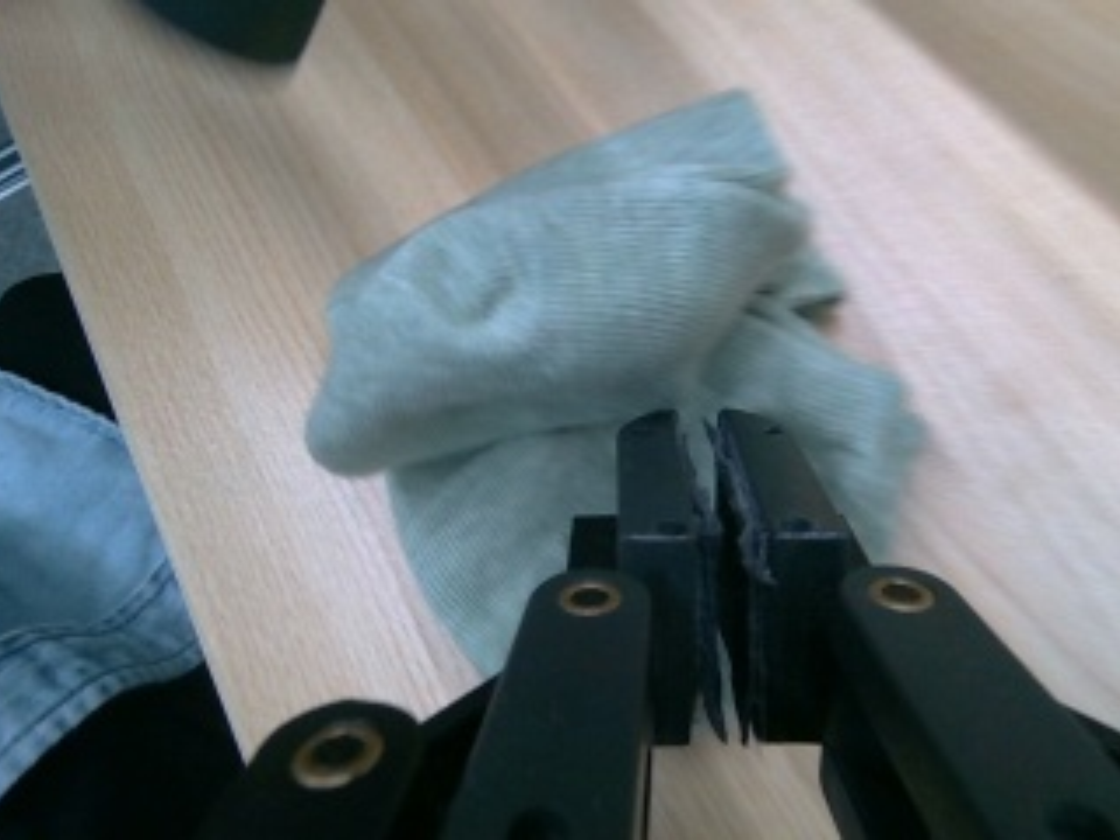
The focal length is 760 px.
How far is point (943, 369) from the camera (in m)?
0.13
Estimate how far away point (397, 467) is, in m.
0.12
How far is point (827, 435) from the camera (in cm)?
11.0
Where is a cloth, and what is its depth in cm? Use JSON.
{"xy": [600, 299], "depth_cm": 10.7}
